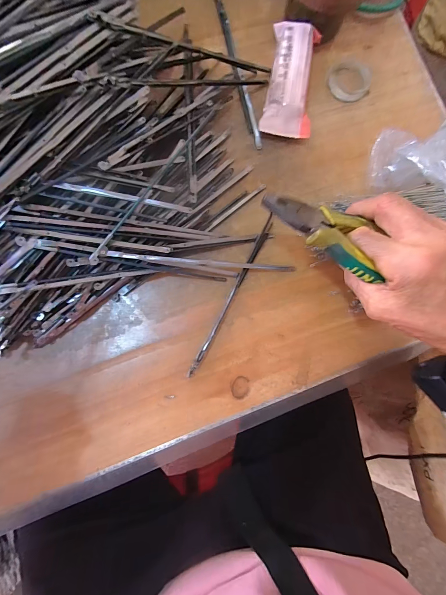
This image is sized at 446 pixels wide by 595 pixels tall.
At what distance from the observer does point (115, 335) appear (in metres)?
0.25

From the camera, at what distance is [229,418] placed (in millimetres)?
255

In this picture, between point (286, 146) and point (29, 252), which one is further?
point (286, 146)

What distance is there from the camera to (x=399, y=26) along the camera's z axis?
33.4cm

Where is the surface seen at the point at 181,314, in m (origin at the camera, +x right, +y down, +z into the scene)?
(-0.041, 0.017, 0.269)

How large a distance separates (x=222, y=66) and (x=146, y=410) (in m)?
0.37

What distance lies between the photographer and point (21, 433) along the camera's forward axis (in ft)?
0.77

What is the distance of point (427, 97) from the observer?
0.33 meters

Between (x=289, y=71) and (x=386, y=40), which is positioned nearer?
(x=289, y=71)

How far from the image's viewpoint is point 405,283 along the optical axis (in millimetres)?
187

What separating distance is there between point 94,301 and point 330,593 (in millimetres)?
332

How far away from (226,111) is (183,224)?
137 mm

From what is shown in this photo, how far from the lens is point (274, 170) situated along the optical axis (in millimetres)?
293

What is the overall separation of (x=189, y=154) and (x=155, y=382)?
0.21 meters

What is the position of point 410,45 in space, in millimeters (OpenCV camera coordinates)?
(226, -305, 331)

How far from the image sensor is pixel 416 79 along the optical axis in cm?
32.8

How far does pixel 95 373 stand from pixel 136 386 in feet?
0.13

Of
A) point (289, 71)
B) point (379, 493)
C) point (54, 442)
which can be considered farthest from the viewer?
point (379, 493)

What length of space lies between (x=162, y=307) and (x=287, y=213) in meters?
0.14

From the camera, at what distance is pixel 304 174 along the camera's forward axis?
0.975 ft

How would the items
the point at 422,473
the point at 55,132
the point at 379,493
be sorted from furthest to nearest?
1. the point at 379,493
2. the point at 422,473
3. the point at 55,132

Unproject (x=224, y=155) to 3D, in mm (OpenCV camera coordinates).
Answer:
(1, -149, 287)

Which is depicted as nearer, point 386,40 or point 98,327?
point 98,327
